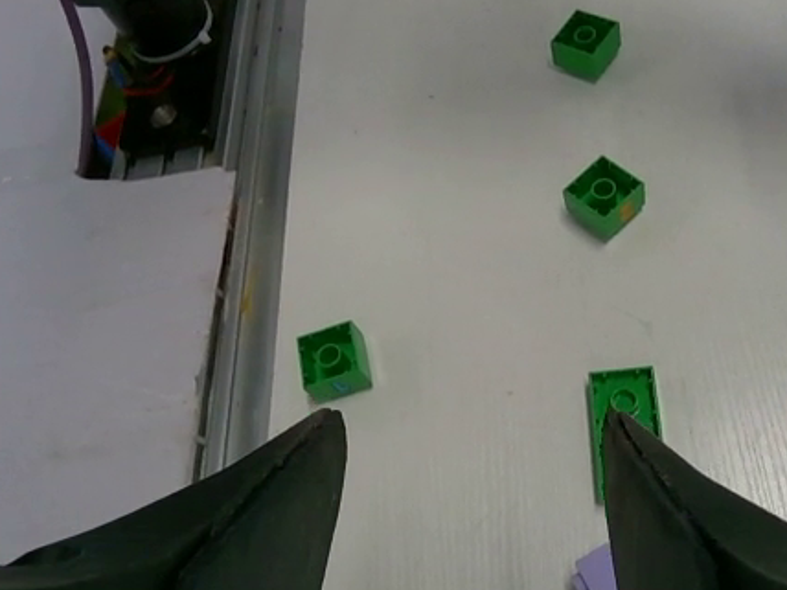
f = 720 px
Operator: Which of the image's two halves, right or left, should you print if you want the lavender brick at (598, 589) out of the print?
Robot: Left.
Operator: Does dragging the lavender brick at (598, 589) leftward take it away from the middle of the image?
Robot: No.
